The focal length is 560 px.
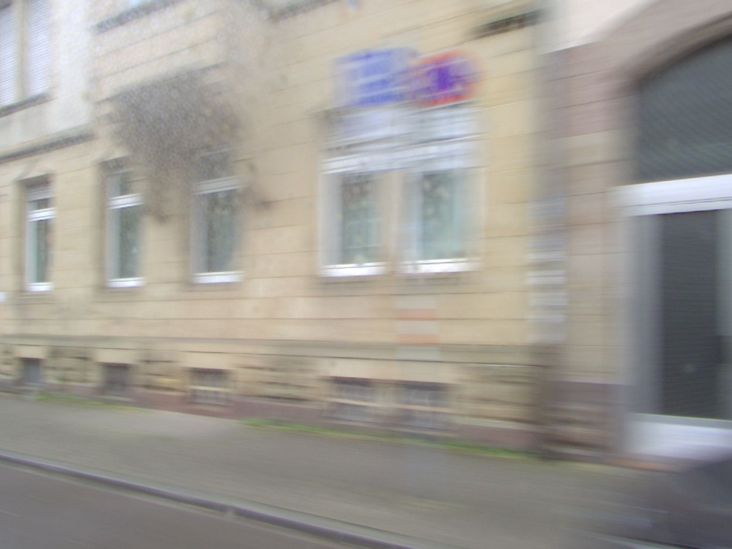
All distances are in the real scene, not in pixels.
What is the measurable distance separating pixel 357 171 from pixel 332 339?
3047mm

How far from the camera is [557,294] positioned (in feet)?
19.4

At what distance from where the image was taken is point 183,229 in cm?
841

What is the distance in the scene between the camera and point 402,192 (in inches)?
276

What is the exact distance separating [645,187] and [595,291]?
1.08 metres

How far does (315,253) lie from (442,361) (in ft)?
7.00

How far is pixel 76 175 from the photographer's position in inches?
378

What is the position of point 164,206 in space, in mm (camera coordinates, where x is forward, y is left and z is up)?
(8446, 3069, 1000)

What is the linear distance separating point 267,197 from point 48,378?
5.55 metres

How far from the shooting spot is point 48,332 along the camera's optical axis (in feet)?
31.9

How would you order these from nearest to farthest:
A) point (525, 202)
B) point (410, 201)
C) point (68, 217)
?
1. point (525, 202)
2. point (410, 201)
3. point (68, 217)

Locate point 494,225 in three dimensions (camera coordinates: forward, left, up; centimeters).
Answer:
(626, -136, 49)

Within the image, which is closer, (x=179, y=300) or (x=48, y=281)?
(x=179, y=300)

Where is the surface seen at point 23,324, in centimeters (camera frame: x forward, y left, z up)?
(1012, 649, -89)

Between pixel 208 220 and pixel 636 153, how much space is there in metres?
6.00

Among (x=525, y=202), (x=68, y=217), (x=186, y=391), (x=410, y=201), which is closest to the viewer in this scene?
(x=525, y=202)

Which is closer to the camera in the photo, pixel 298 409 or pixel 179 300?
pixel 298 409

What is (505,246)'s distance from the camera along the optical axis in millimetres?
6199

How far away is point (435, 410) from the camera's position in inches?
252

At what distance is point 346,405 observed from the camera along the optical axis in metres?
6.97

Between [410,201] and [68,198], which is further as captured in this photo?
[68,198]

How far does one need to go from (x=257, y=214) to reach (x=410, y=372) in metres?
3.00

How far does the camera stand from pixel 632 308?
5.80 metres
